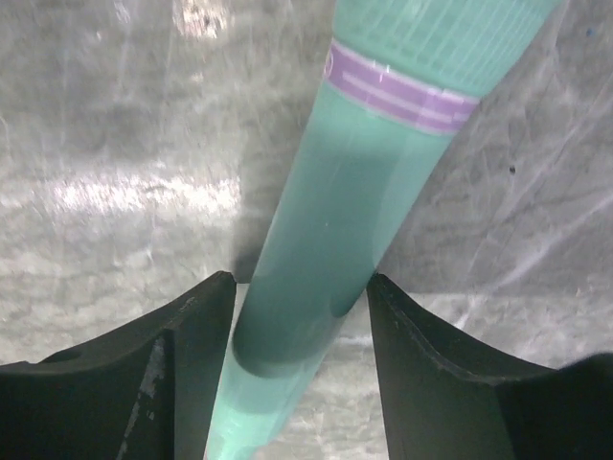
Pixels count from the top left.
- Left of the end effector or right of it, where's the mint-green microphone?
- Right
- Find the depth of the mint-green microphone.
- 8cm
